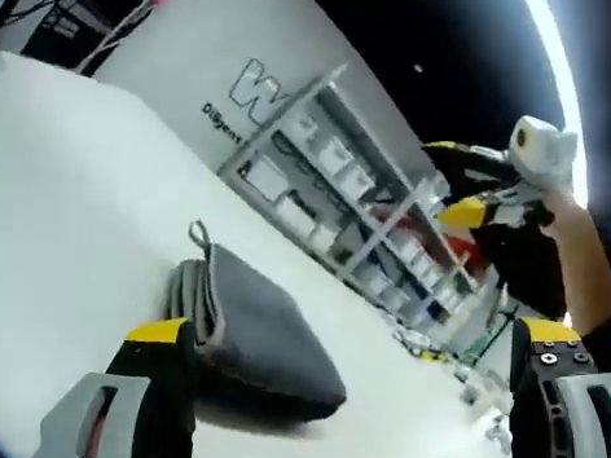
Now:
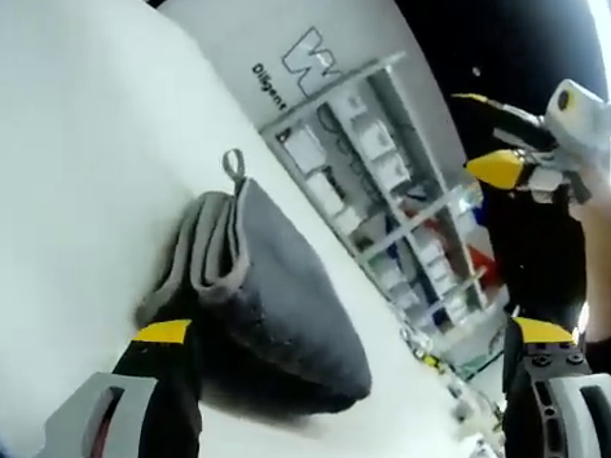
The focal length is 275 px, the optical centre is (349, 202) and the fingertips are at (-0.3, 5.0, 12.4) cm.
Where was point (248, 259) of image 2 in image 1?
[223, 317]
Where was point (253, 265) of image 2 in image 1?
[227, 321]
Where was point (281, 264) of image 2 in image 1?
[251, 312]
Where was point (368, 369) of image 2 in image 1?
[342, 380]
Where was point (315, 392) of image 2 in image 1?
[298, 403]
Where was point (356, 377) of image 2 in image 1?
[331, 388]
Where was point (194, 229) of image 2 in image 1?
[181, 297]
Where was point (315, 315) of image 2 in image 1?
[288, 348]
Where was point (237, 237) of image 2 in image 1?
[213, 300]
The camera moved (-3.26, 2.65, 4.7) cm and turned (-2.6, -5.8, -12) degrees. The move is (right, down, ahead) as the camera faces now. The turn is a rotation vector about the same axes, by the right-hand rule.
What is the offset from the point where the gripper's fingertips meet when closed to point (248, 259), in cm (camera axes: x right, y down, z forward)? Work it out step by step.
Match in image 1: (223, 317)
Lens distortion: too large to triangulate
Depth ≈ 12.7 cm
Right of the camera ≈ -5.0 cm
Down from the camera ≈ 2.8 cm
From the fingertips = (right, down, depth) - fingertips = (-5.0, 2.8, 12.7) - (-0.3, 5.0, 12.4) = (-4.7, -2.2, 0.3) cm
Is that point where the fingertips would close? no
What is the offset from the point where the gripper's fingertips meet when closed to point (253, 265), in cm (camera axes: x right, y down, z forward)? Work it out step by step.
Match in image 1: (227, 321)
Lens distortion: too large to triangulate
Depth ≈ 13.4 cm
Right of the camera ≈ -5.0 cm
Down from the camera ≈ 3.3 cm
From the fingertips = (right, down, depth) - fingertips = (-5.0, 3.3, 13.4) - (-0.3, 5.0, 12.4) = (-4.7, -1.7, 1.0) cm
Is that point where the fingertips would close? maybe
